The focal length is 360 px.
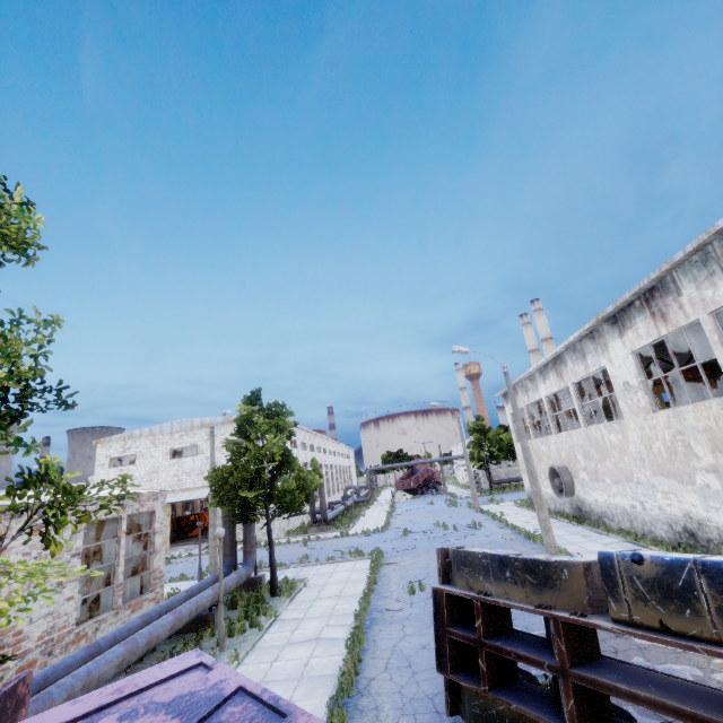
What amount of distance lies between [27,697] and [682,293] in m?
17.8

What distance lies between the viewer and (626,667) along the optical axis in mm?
5172

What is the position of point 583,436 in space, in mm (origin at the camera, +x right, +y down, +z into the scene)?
(12569, 4254, 20469)

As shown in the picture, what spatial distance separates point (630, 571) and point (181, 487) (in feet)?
125

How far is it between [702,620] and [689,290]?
467 inches

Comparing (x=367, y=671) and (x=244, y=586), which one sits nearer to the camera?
(x=367, y=671)

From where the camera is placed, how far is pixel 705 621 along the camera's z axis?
13.8 ft

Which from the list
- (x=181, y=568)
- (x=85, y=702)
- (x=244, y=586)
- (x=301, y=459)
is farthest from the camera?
(x=301, y=459)

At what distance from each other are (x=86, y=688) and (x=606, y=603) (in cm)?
1046

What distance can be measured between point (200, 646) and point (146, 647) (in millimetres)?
2214

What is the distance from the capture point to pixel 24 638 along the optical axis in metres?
9.78

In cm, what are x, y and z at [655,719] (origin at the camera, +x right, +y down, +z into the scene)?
(499, 606, 612)

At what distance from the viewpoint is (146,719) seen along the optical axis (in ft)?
8.23

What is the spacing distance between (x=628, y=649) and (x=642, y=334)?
11.3m

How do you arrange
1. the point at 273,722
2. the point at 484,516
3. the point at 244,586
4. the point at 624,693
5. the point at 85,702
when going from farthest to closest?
the point at 484,516
the point at 244,586
the point at 624,693
the point at 85,702
the point at 273,722

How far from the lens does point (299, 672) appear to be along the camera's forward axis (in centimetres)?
918

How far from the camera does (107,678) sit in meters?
8.35

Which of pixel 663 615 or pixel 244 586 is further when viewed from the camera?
pixel 244 586

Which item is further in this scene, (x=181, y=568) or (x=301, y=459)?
(x=301, y=459)

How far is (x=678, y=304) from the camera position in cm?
1266

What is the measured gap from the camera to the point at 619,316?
15836mm

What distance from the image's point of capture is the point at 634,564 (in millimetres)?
4879

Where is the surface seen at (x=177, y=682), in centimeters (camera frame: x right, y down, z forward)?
(-153, 268, 302)
